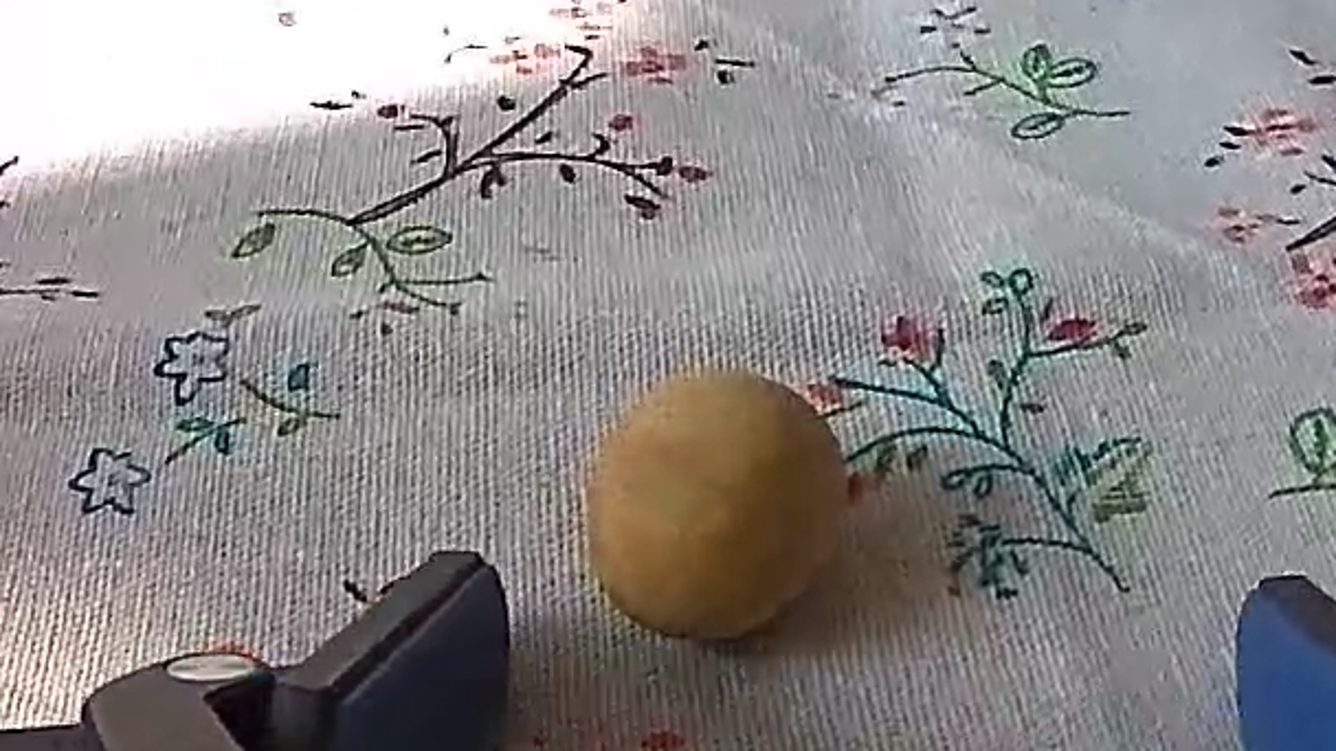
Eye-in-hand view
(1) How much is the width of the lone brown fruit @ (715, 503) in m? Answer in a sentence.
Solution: The lone brown fruit @ (715, 503) is approximately 0.026 m in width.
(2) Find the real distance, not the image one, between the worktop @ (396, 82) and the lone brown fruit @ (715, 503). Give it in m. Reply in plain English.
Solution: Straight-line distance, the worktop @ (396, 82) to the lone brown fruit @ (715, 503): 0.106 m.
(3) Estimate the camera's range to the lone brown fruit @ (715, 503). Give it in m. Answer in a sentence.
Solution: Measured from the camera, the lone brown fruit @ (715, 503) is 0.154 m away.
